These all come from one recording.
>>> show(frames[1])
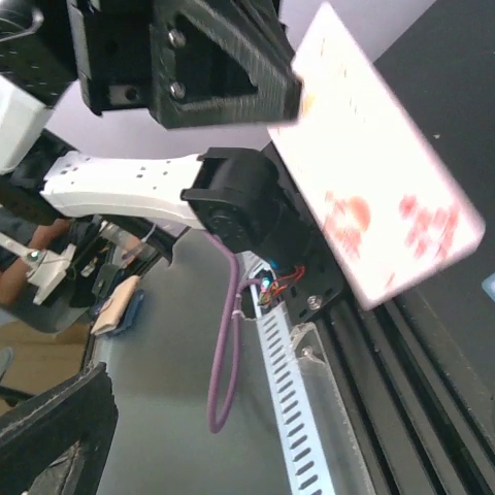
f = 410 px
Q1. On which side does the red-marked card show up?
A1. right

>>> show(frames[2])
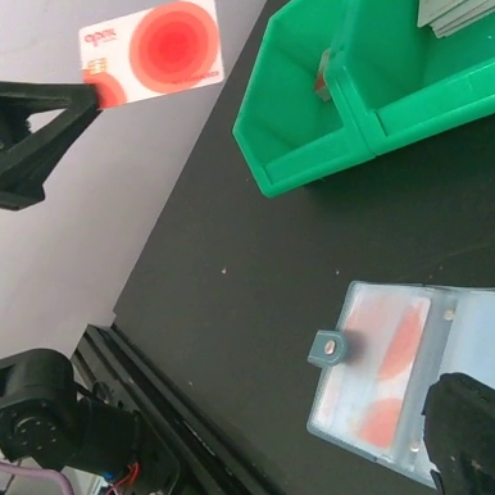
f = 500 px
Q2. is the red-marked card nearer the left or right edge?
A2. left

